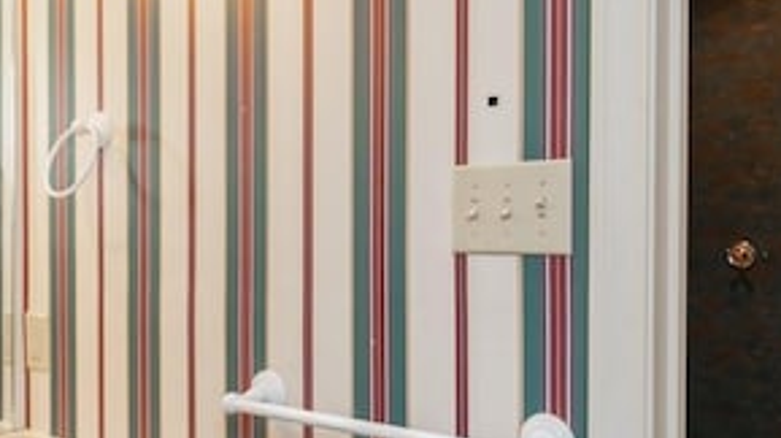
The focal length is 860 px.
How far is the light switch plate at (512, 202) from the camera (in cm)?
105.1
